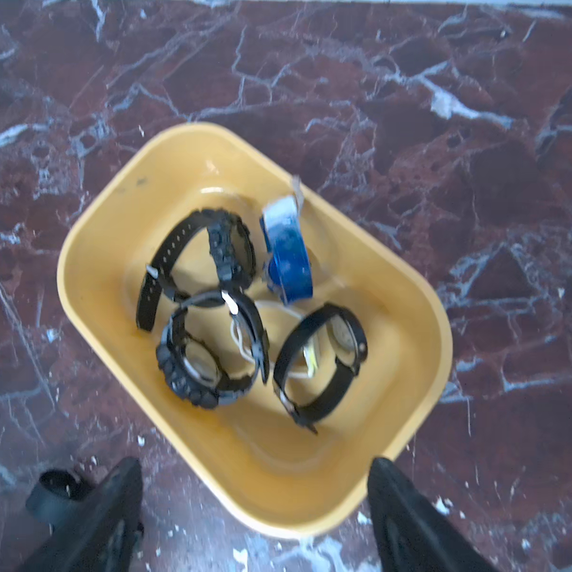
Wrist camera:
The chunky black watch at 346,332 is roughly 55 mm across.
